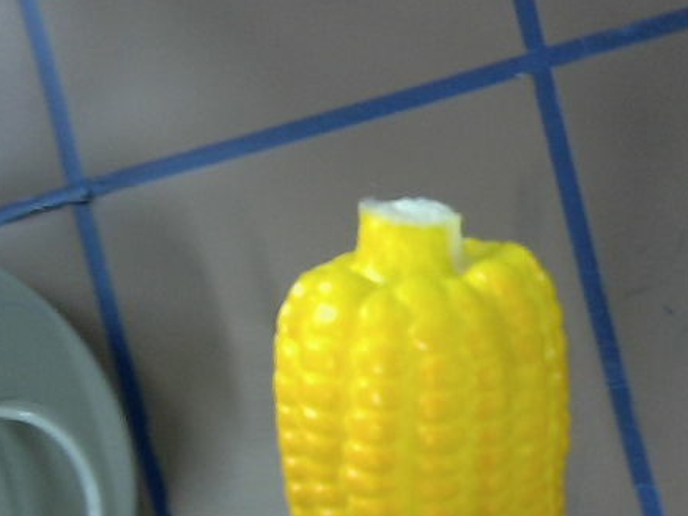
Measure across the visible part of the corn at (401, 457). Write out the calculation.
Actual span ≈ 4.1 cm
Edges: (282, 457), (564, 457)
Apparent span = 564 - 282 = 282 px
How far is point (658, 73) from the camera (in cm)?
34.4
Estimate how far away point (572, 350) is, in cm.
35.7
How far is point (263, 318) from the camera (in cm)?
37.2
